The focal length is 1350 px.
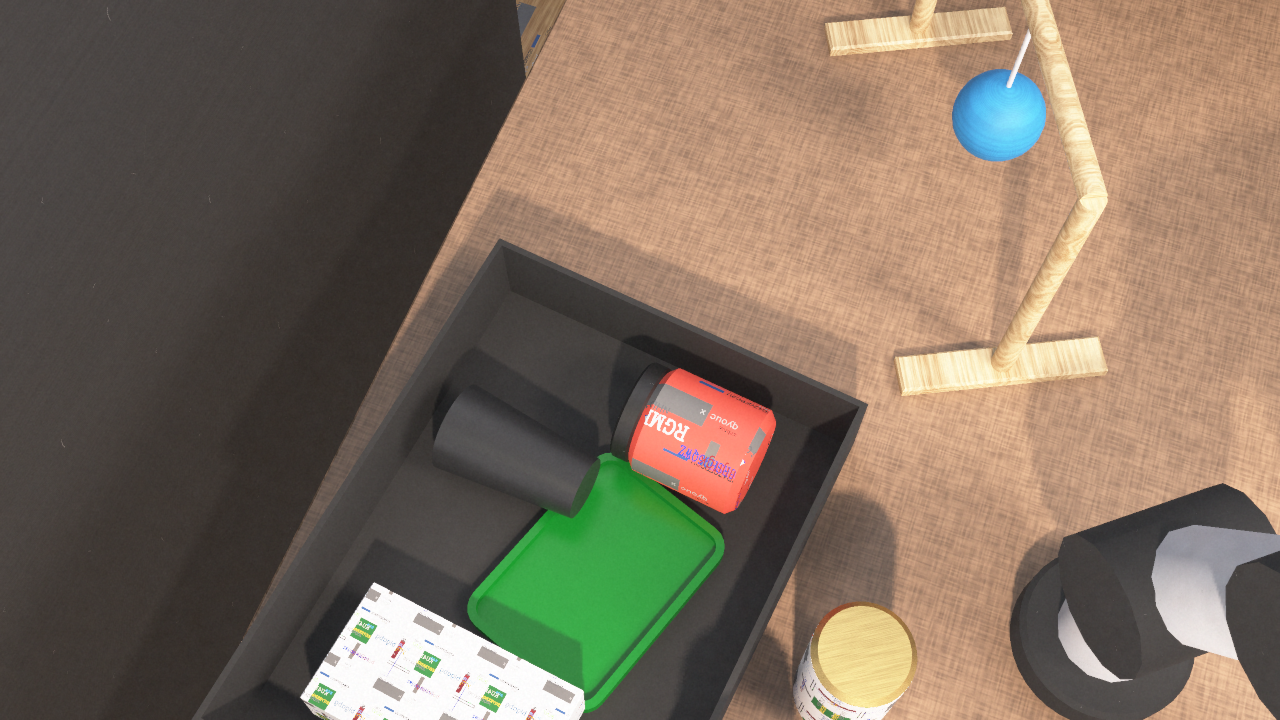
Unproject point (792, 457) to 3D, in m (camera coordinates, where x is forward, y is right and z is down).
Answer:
(1.017, 0.115, 0.073)

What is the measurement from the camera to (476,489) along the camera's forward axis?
39.67 inches

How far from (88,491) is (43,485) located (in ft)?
0.23

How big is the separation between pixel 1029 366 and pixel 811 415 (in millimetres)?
178

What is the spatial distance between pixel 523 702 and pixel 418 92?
0.89m

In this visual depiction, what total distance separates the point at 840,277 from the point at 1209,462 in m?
0.31

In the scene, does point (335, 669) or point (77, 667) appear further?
point (77, 667)

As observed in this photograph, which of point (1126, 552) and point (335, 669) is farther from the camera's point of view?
point (335, 669)

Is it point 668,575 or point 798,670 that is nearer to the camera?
point 798,670

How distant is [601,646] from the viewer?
3.130 ft

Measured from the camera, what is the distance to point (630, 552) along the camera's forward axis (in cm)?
98.3

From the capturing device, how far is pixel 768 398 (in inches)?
40.08

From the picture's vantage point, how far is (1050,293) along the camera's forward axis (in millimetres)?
920

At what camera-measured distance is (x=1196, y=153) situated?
3.723ft

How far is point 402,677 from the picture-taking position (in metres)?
0.90

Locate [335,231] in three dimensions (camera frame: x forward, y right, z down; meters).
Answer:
(1.473, -0.331, -0.140)

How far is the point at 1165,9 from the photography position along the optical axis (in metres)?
1.20
